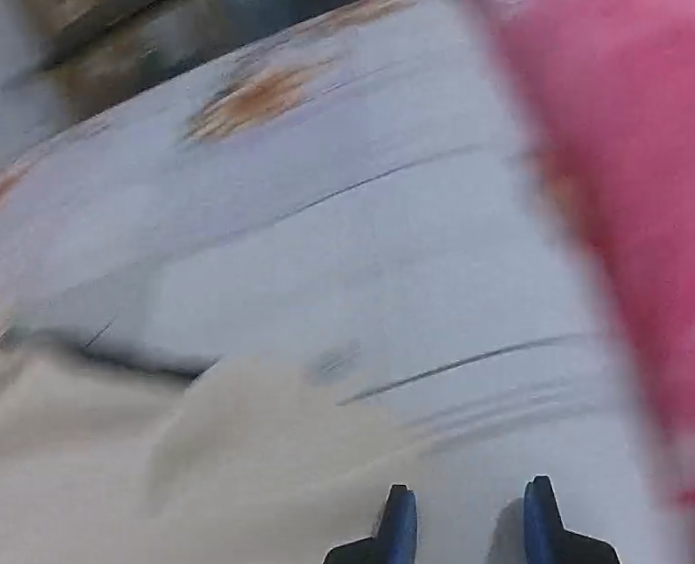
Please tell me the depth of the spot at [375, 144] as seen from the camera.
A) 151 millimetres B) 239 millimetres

B) 239 millimetres

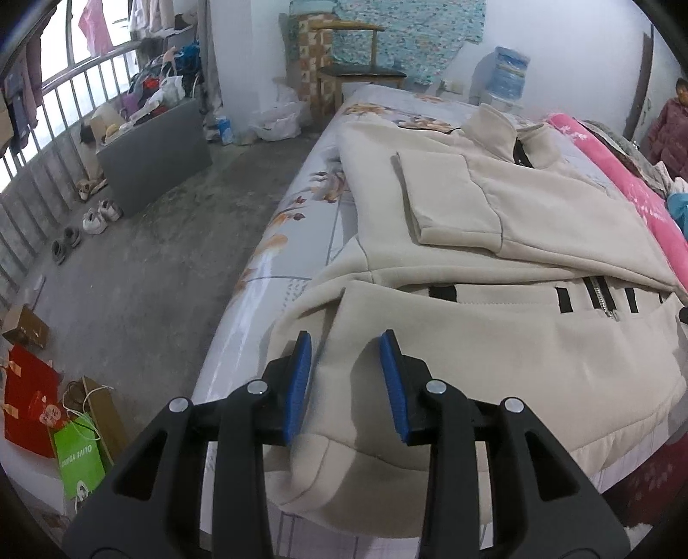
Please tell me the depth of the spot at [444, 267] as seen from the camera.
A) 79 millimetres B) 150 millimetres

B) 150 millimetres

